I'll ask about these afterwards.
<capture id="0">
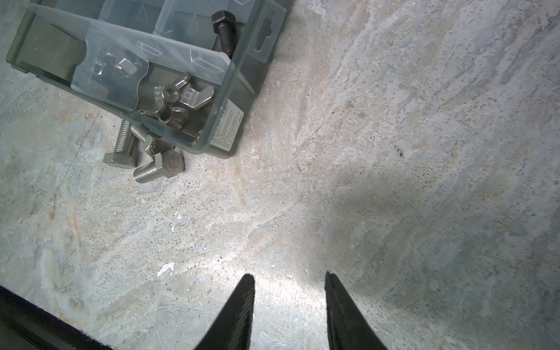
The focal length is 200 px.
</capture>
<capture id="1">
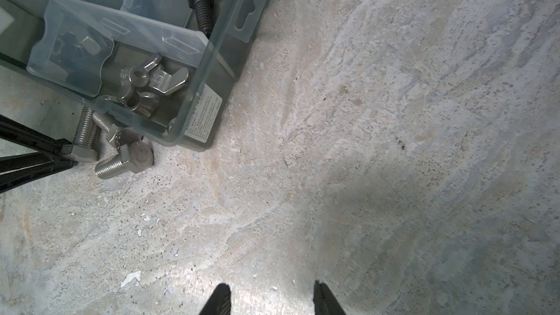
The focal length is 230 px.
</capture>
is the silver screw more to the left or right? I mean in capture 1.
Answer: left
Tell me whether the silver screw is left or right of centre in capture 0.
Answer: left
